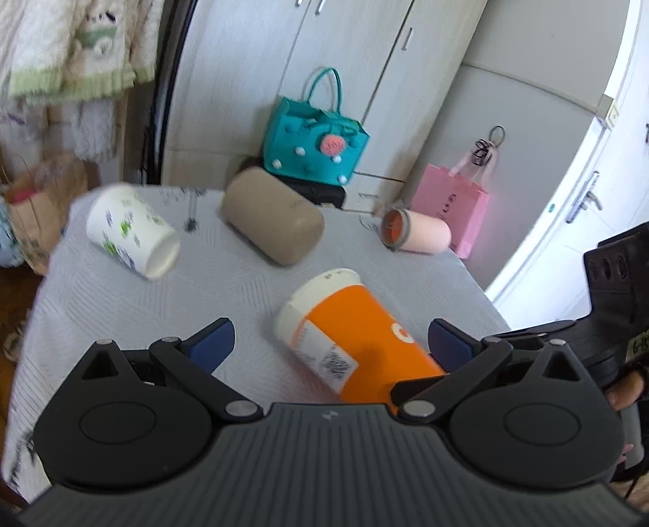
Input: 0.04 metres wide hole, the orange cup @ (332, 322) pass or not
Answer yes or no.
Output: No
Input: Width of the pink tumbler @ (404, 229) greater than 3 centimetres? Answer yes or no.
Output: Yes
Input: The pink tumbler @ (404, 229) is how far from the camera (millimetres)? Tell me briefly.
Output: The depth of the pink tumbler @ (404, 229) is 431 millimetres.
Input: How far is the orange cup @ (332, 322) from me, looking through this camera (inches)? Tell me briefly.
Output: The orange cup @ (332, 322) lies at roughly 8.1 inches from the camera.
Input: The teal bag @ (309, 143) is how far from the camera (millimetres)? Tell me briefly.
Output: The teal bag @ (309, 143) lies at roughly 842 millimetres from the camera.
